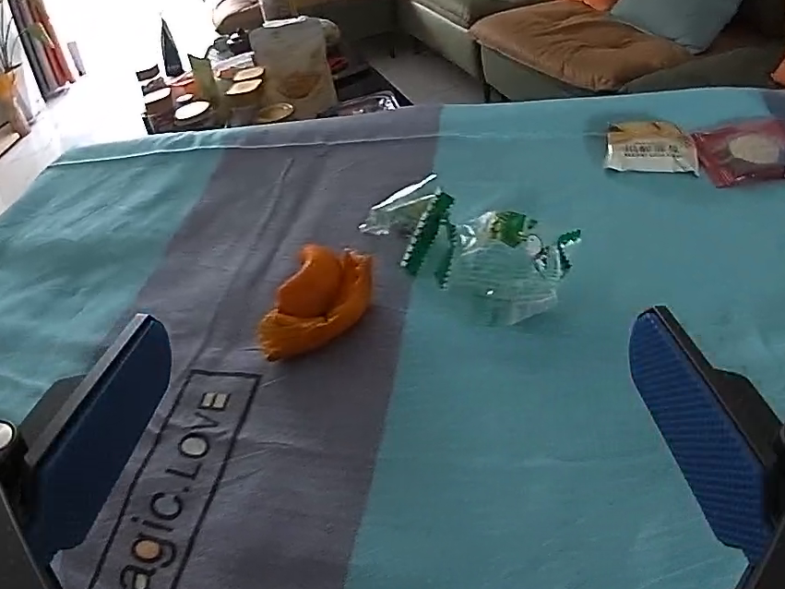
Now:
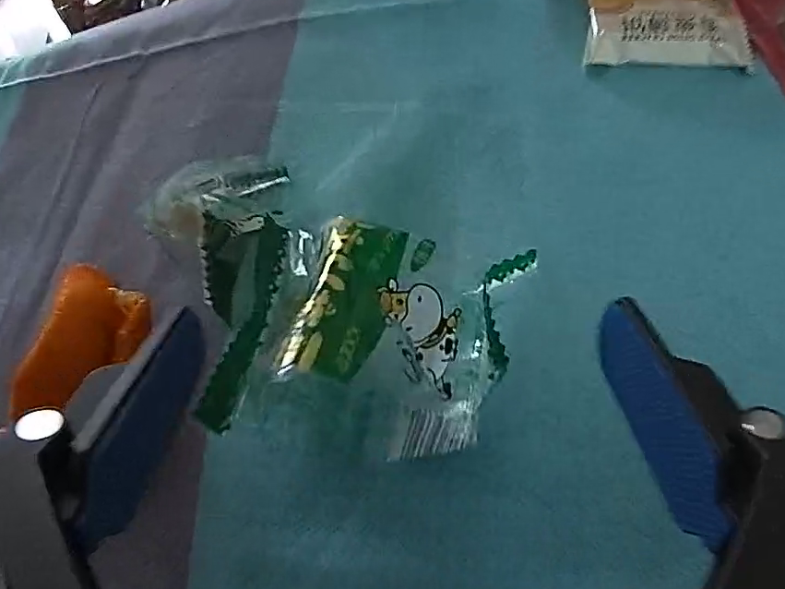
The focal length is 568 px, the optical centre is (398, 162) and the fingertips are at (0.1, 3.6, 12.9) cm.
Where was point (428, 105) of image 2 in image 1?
[519, 184]
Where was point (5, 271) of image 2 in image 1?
[228, 255]
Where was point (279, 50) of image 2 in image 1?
[427, 152]
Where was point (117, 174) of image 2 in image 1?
[320, 209]
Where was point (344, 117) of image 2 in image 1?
[472, 187]
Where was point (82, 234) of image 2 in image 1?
[298, 237]
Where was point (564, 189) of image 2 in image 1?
[592, 221]
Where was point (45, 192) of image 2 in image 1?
[257, 214]
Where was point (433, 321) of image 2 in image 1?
[538, 249]
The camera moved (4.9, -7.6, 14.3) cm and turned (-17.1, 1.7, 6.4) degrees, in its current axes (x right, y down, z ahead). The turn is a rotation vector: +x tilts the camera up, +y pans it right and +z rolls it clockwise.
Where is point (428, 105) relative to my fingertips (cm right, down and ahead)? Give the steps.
Match in image 1: (519, 184)
Lens distortion: small
With the camera's turn undone = (519, 184) rotated by (17.1, -1.7, -6.4) degrees = (498, -2)
Shift in y = -2 - 105 = -107 px
Pixels from centre = -2 - 162 = -164 px
Depth = (focal length × move down - pixels from centre × move ahead) / shift = (568 × (-7.6) - (-164) × 14.3) / (-107) = (-4316.8 - (-2345.2)) / (-107) = -1971.6 / (-107) = 18.4 cm
Right of the camera = (x - centre x) × depth / focal length = (428 - 398) × 18.4 / 568 = 1.0 cm
Down from the camera = (y - centre y) × depth / focal length = (105 - 162) × 18.4 / 568 = -1.8 cm
Offset = (right, down, depth) - fingertips = (1.0, -1.8, 18.4) - (0.1, 3.6, 12.9) = (0.9, -5.4, 5.5) cm
Between the fingers? no
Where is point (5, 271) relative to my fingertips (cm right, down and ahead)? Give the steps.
Match in image 1: (228, 255)
Lens distortion: too large to triangulate
Depth ≈ 18.6 cm
Right of the camera ≈ -15.9 cm
Down from the camera ≈ 4.4 cm
Offset = (right, down, depth) - fingertips = (-15.9, 4.4, 18.6) - (0.1, 3.6, 12.9) = (-16.0, 0.8, 5.7) cm
Between the fingers? no
